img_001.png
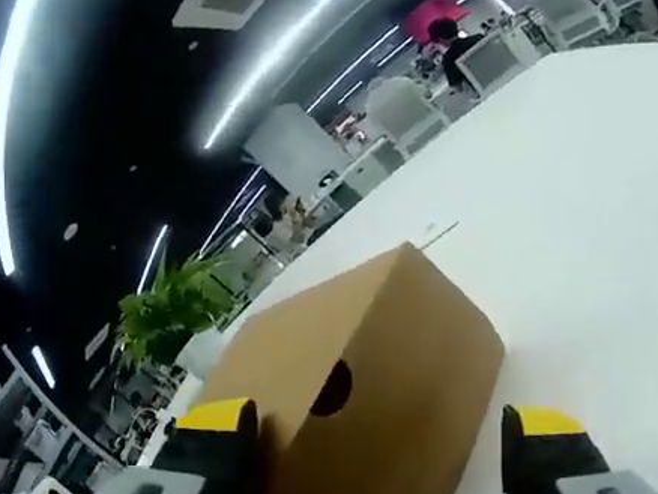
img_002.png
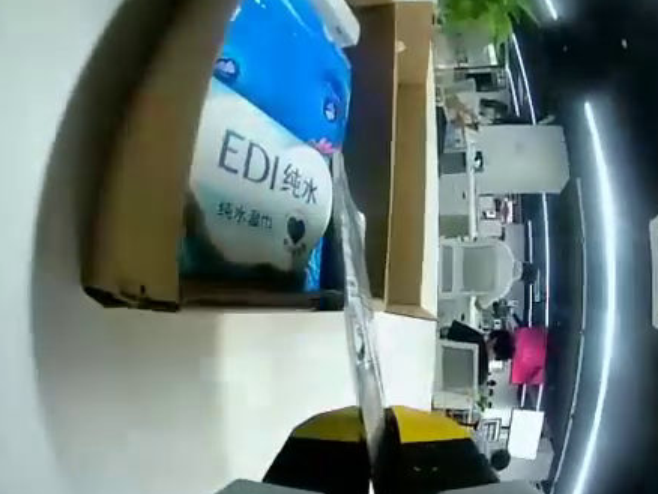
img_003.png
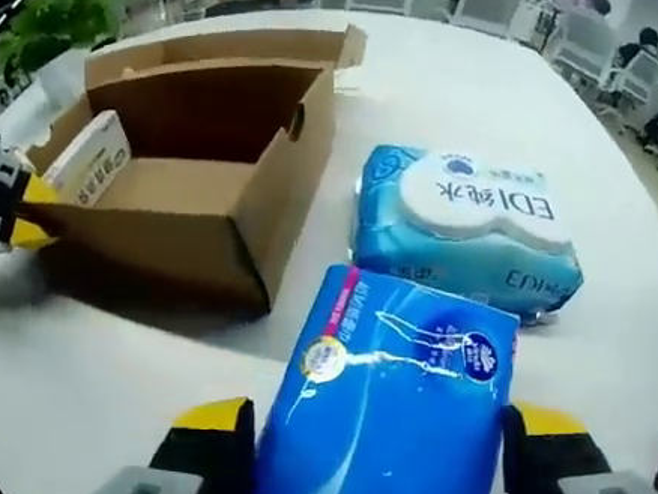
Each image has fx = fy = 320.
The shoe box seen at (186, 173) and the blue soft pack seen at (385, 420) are 26 centimetres apart.
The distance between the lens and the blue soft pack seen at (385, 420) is 10 centimetres.
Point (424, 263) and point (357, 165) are 15 centimetres apart.
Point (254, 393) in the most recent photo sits 16 centimetres from the camera.
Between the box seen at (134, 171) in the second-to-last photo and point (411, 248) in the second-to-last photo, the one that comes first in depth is the box seen at (134, 171) in the second-to-last photo.
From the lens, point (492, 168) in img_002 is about 419 centimetres away.
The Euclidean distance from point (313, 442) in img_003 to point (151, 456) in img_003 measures 12 centimetres.
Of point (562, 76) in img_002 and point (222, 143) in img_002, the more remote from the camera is point (562, 76) in img_002.
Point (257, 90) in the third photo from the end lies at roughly 400 centimetres from the camera.
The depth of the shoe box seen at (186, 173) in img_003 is 27 centimetres.
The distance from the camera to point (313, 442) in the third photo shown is 9 centimetres.
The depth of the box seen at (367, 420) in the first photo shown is 10 centimetres.
